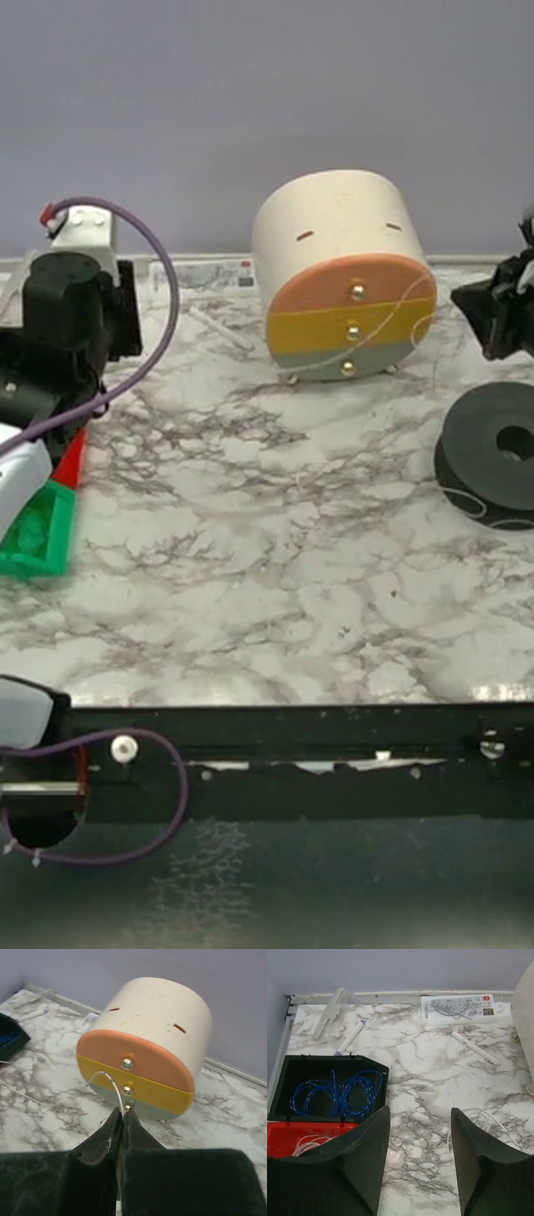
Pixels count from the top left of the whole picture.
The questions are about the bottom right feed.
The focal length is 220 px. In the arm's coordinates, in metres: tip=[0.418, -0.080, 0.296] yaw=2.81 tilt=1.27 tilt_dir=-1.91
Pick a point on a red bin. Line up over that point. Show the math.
Red bin: at (284, 1135)
Going straight down, the gripper lands at: (425, 1152)
Error right in the picture: about -0.241 m
Error up in the picture: about 0.024 m
Picture right, in the arm's axes = (cos(yaw), sin(yaw)) = (cos(2.81), sin(2.81)) = (-0.946, 0.326)
Picture up, in the arm's axes = (-sin(yaw), cos(yaw)) = (-0.326, -0.946)
Move = error right * picture right + error up * picture up = -0.241 * (-0.946, 0.326) + 0.024 * (-0.326, -0.946) = (0.220, -0.101) m
Goal = tip + move = (0.418, -0.080) + (0.220, -0.101) = (0.638, -0.181) m
Distance to move = sqrt(0.220^2 + (-0.101)^2) = 0.242 m
Already lined up (within 0.02 m)? 0.242 >= 0.02, so no
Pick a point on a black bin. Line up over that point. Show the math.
Black bin: at (289, 1063)
Going straight down, the gripper lands at: (425, 1152)
Error right in the picture: about -0.244 m
Error up in the picture: about 0.147 m
Picture right, in the arm's axes = (cos(yaw), sin(yaw)) = (cos(2.81), sin(2.81)) = (-0.946, 0.326)
Picture up, in the arm's axes = (-sin(yaw), cos(yaw)) = (-0.326, -0.946)
Move = error right * picture right + error up * picture up = -0.244 * (-0.946, 0.326) + 0.147 * (-0.326, -0.946) = (0.183, -0.219) m
Goal = tip + move = (0.418, -0.080) + (0.183, -0.219) = (0.601, -0.299) m
Distance to move = sqrt(0.183^2 + (-0.219)^2) = 0.285 m
Already lined up (within 0.02 m)? 0.285 >= 0.02, so no
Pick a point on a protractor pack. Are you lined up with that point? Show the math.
Protractor pack: at (457, 1007)
Going straight down, the gripper lands at: (425, 1152)
Error right in the picture: about 0.075 m
Error up in the picture: about 0.330 m
Picture right, in the arm's axes = (cos(yaw), sin(yaw)) = (cos(2.81), sin(2.81)) = (-0.946, 0.326)
Picture up, in the arm's axes = (-sin(yaw), cos(yaw)) = (-0.326, -0.946)
Move = error right * picture right + error up * picture up = 0.075 * (-0.946, 0.326) + 0.330 * (-0.326, -0.946) = (-0.179, -0.288) m
Goal = tip + move = (0.418, -0.080) + (-0.179, -0.288) = (0.239, -0.368) m
Distance to move = sqrt((-0.179)^2 + (-0.288)^2) = 0.339 m
Lined up (within 0.02 m)? 0.339 >= 0.02, so no
